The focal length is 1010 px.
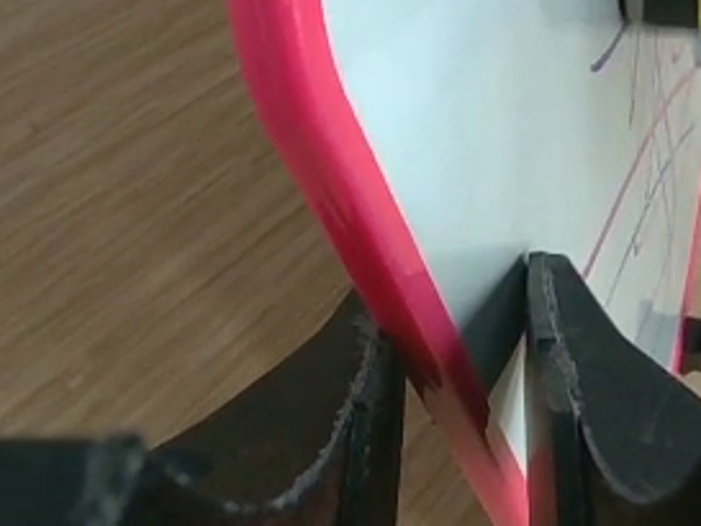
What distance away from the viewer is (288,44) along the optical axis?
0.081 m

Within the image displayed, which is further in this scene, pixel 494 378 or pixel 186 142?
pixel 186 142

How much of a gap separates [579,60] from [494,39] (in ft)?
0.130

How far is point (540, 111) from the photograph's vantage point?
5.62 inches

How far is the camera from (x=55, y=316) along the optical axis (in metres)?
0.258

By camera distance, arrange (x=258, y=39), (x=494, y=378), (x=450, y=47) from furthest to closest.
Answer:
(x=494, y=378)
(x=450, y=47)
(x=258, y=39)

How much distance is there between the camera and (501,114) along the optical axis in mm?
128

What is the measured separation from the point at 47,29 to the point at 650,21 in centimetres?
16.7

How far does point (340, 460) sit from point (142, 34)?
228 mm

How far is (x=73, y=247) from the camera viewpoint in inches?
10.38

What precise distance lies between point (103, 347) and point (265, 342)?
0.043m

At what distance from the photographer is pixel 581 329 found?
0.360 feet

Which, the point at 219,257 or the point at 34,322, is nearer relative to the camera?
the point at 34,322

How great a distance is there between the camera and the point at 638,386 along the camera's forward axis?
93mm

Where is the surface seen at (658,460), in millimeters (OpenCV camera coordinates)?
(23, 15, 75)

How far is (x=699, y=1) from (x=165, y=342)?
162mm

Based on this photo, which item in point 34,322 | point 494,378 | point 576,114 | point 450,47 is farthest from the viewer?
point 34,322

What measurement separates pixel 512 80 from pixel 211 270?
0.534 ft

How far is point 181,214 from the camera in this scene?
28.1cm

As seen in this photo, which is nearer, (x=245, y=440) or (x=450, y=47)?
(x=245, y=440)

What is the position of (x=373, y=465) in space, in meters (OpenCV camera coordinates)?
(0.002, 0.014, 0.075)

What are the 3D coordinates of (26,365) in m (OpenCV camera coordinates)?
(-0.075, 0.023, 0.252)

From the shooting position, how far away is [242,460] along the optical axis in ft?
0.257
